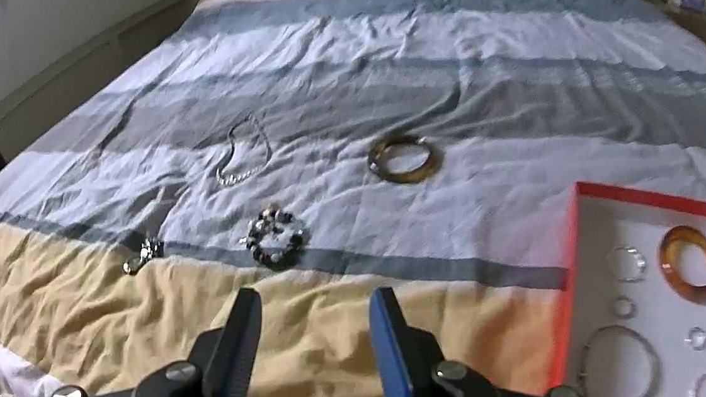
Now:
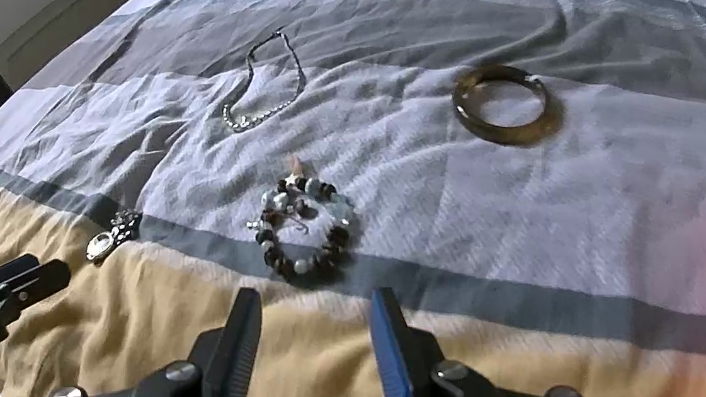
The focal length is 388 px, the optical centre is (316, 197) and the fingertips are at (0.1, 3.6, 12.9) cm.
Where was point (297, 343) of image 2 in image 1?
[275, 297]
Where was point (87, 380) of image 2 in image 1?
[135, 340]
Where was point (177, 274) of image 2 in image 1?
[197, 271]
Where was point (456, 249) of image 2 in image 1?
[365, 242]
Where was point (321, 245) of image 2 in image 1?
[286, 245]
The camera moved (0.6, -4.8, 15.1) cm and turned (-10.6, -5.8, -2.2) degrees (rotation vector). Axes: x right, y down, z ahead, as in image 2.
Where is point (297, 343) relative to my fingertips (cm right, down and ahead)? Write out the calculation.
In image 1: (275, 297)
Lens distortion: small
Corrected for the turn = (275, 297) rotated by (10.6, 5.8, 2.2) degrees = (313, 222)
Disparity in y = 222 - 343 = -121 px
Pixels from centre = 222 - 197 = 25 px
Depth = (focal length × move down - pixels from centre × move ahead) / disparity = (388 × (-4.8) - 25 × 15.1) / (-121) = (-1862.4 - 377.5) / (-121) = -2239.9 / (-121) = 18.5 cm
Right of the camera ≈ -0.9 cm
Down from the camera ≈ 7.3 cm
From the fingertips = (right, down, depth) - fingertips = (-0.9, 7.3, 18.5) - (0.1, 3.6, 12.9) = (-1.0, 3.7, 5.6) cm
Would the fingertips close on that exact spot? no
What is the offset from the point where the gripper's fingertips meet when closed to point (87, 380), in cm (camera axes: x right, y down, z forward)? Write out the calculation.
In image 1: (135, 340)
Lens distortion: too large to triangulate
Depth ≈ 18.6 cm
Right of the camera ≈ -13.9 cm
Down from the camera ≈ 11.2 cm
From the fingertips = (right, down, depth) - fingertips = (-13.9, 11.2, 18.6) - (0.1, 3.6, 12.9) = (-14.0, 7.6, 5.7) cm
Would the fingertips close on that exact spot? no
